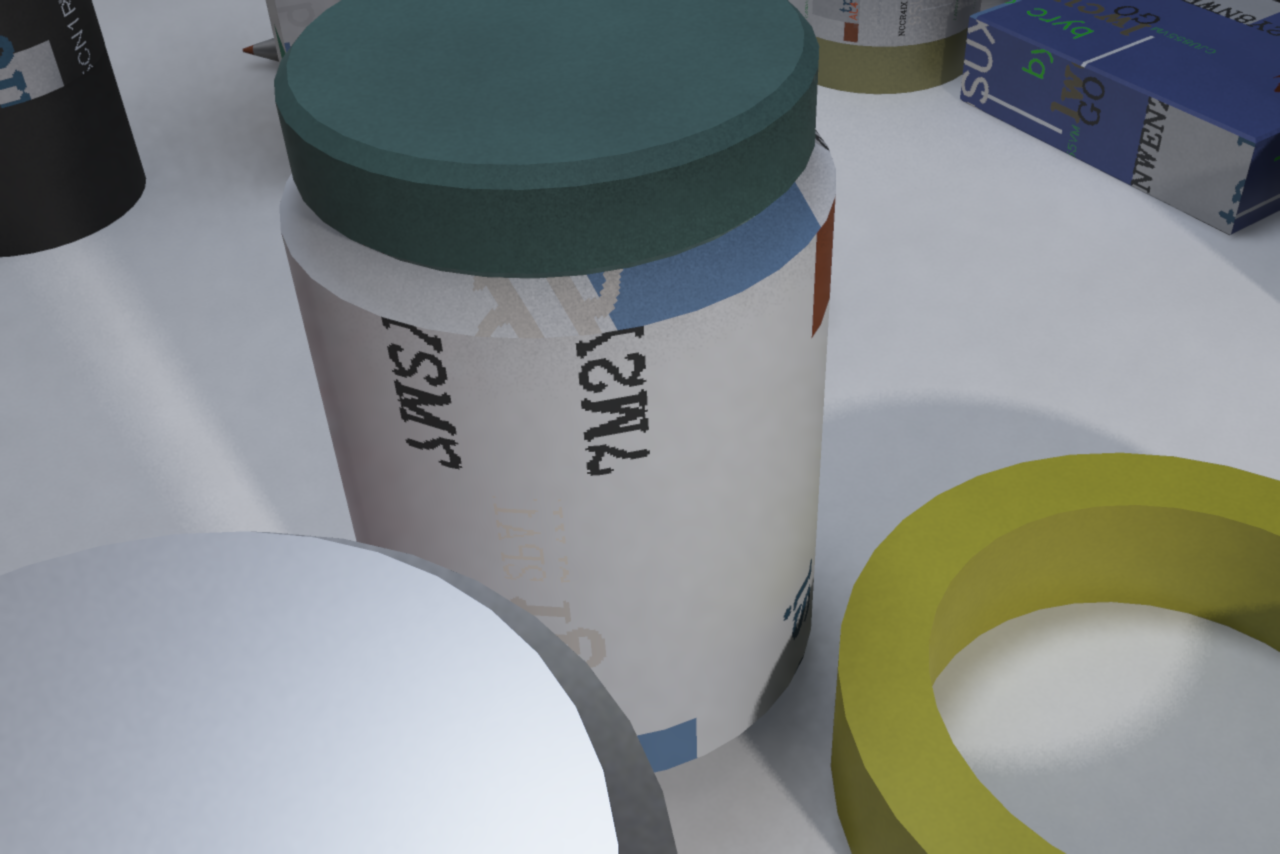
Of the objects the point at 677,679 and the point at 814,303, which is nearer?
the point at 814,303

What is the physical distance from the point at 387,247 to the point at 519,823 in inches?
3.53

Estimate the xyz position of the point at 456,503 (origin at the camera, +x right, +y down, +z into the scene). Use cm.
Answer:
(-2.4, 1.0, 18.0)

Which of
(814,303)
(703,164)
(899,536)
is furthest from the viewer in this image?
(899,536)

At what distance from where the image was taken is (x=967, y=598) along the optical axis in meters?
0.230

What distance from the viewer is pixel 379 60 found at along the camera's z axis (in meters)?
0.173

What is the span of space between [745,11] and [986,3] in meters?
0.302

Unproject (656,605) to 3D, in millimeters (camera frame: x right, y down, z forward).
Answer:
(2, 25, 191)

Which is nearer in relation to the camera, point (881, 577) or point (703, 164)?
point (703, 164)

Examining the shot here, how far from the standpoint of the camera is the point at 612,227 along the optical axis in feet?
0.508

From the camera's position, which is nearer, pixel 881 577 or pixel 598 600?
pixel 598 600

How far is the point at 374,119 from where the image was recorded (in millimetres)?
160

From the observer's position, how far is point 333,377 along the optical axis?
0.182 metres

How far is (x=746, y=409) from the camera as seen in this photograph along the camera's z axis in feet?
0.583

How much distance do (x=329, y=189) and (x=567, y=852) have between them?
10.0 cm

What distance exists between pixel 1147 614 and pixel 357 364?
151mm

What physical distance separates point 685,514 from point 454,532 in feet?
0.102

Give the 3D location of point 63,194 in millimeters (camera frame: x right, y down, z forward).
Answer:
(-148, -60, 351)

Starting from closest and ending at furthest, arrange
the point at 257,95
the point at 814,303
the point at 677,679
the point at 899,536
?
the point at 814,303, the point at 677,679, the point at 899,536, the point at 257,95

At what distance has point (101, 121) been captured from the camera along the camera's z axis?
0.354 meters

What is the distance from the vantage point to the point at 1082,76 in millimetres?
357

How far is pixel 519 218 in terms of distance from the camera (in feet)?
0.501
